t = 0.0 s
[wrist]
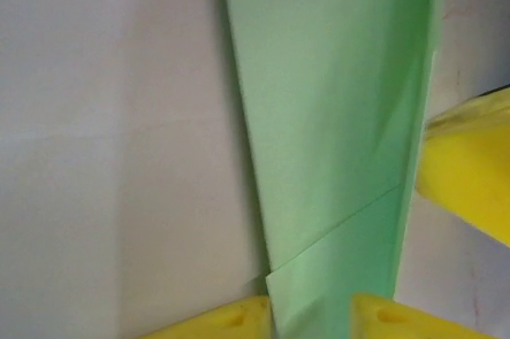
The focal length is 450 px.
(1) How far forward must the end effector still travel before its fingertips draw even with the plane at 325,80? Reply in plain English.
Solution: The plane at 325,80: 0.025m.
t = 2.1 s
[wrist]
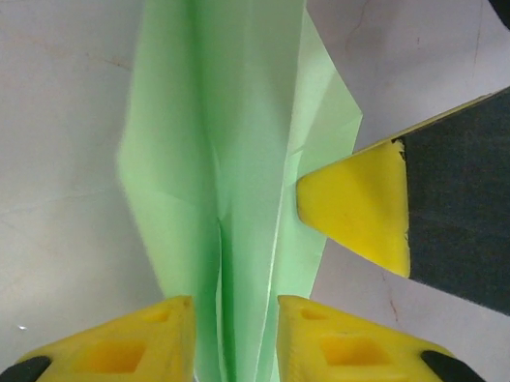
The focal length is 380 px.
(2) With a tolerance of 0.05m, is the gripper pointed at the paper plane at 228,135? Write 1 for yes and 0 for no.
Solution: 1
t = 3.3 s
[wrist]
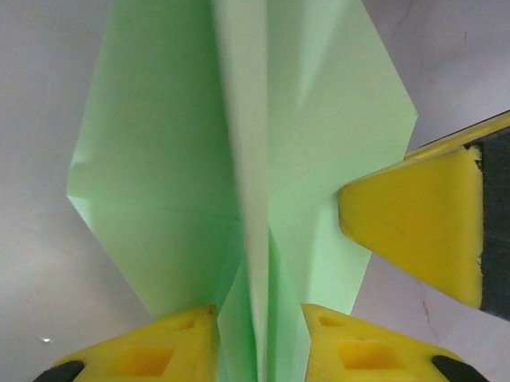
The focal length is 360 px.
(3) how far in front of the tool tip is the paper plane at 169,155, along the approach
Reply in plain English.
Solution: It's 0.018m.
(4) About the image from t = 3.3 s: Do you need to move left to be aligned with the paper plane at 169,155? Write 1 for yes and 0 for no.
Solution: 1
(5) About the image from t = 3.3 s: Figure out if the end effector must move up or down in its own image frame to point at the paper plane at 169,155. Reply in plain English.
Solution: Nudge it up.
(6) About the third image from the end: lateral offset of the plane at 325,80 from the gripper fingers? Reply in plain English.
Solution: I'd say 0.003m to the right.
